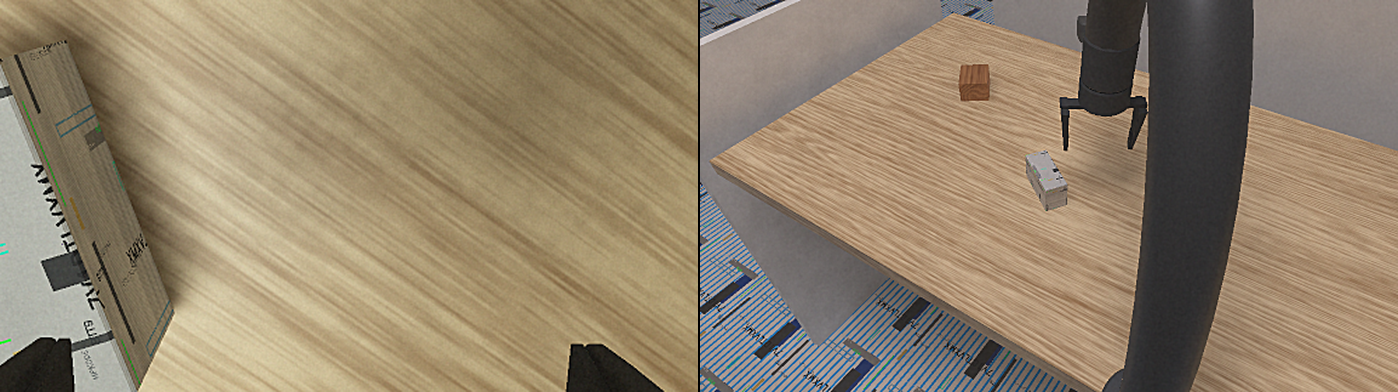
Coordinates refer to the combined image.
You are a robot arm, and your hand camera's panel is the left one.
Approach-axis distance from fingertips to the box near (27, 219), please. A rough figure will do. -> around 0.04 meters
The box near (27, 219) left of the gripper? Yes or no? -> yes
